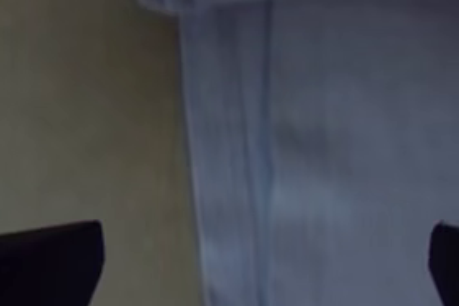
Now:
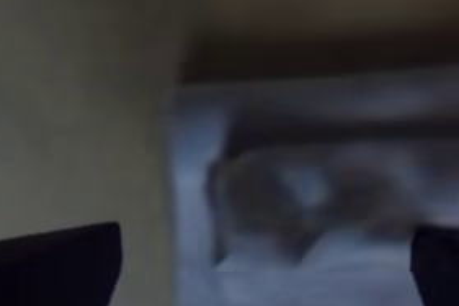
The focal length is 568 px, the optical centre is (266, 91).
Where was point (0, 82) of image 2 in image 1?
out of view
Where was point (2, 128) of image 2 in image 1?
out of view
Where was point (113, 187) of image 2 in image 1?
out of view
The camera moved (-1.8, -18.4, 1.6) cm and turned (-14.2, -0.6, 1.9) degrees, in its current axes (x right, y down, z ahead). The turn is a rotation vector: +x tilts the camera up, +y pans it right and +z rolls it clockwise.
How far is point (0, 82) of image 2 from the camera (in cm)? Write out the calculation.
Same point in image 1: out of view, so can't triangulate
Estimated depth: about 13.5 cm
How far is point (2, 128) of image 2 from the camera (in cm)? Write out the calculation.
Same point in image 1: out of view, so can't triangulate
Estimated depth: about 13.6 cm
